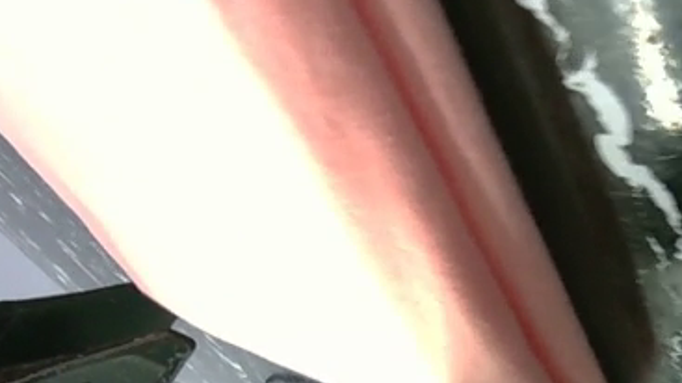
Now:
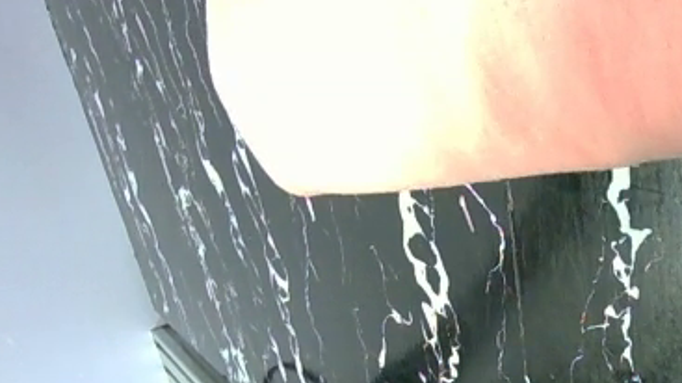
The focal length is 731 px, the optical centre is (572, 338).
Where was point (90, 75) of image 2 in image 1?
out of view
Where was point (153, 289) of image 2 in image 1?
hidden
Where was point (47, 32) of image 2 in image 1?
out of view
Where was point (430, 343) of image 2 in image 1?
out of view
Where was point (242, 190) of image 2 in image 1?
hidden
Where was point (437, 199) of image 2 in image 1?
hidden
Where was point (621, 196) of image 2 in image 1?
hidden
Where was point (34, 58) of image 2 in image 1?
out of view
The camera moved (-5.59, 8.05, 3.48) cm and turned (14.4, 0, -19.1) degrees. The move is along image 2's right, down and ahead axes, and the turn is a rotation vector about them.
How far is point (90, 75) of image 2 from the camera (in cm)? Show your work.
Match in image 1: out of view, so can't triangulate
Depth by eye ≈ 54.2 cm
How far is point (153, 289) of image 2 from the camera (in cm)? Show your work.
Match in image 1: hidden, so can't triangulate
Depth by eye ≈ 65.6 cm
